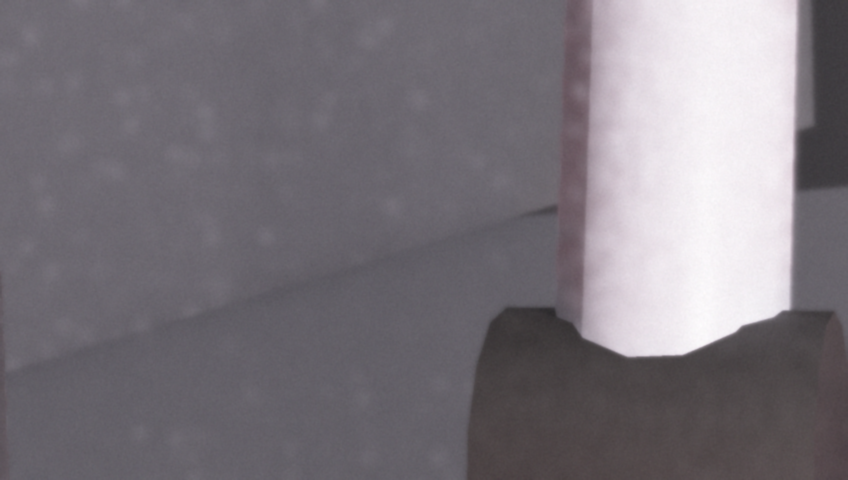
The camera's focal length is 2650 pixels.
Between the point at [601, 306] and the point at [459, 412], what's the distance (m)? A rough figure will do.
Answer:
I'd say 3.2 m.
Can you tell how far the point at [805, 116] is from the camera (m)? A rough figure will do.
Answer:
Close to 6.2 m.
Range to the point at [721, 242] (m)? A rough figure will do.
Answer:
0.7 m, roughly.
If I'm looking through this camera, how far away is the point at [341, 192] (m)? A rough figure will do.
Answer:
It's roughly 4.9 m from the lens.
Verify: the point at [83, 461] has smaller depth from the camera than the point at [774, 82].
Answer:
nope
